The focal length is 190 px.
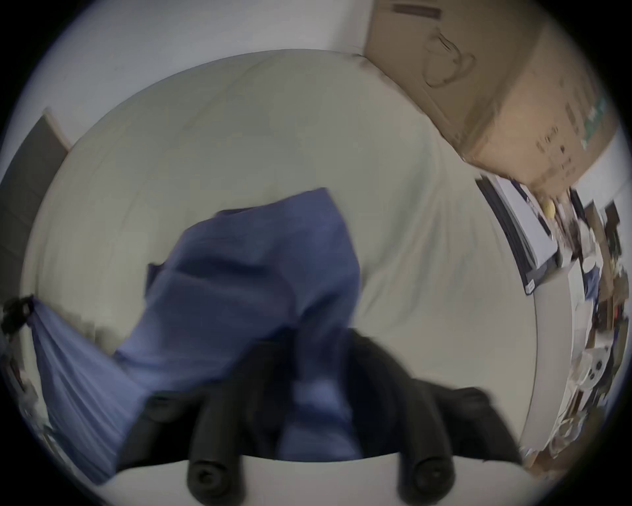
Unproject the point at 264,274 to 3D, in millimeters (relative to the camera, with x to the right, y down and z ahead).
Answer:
(-29, 12, 102)

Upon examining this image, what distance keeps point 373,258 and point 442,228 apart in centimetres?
7.8

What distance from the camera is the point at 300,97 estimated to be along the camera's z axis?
0.197m

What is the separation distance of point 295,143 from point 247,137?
0.052 m

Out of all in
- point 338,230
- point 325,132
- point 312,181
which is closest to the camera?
point 338,230

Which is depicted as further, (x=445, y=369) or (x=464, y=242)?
(x=464, y=242)

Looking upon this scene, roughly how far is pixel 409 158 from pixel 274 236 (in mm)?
164

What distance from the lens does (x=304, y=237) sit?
112mm

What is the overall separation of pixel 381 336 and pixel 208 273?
110mm

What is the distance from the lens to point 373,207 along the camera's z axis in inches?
5.41

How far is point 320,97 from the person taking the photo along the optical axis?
7.91 inches

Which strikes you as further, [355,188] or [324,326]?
[355,188]

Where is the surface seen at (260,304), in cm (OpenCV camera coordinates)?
(-2.9, 2.7, 9.4)

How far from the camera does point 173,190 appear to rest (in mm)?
130

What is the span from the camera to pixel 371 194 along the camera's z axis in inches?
5.59

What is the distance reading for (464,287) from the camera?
12.2 cm

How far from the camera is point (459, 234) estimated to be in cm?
13.9

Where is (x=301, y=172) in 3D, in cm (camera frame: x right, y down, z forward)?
(-1.1, -6.6, 14.4)

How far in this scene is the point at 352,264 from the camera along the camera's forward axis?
0.115 m

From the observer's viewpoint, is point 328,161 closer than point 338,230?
No

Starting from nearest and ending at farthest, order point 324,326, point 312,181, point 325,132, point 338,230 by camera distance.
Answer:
point 324,326 → point 338,230 → point 312,181 → point 325,132

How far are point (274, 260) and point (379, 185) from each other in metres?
0.108

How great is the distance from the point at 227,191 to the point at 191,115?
0.608 feet
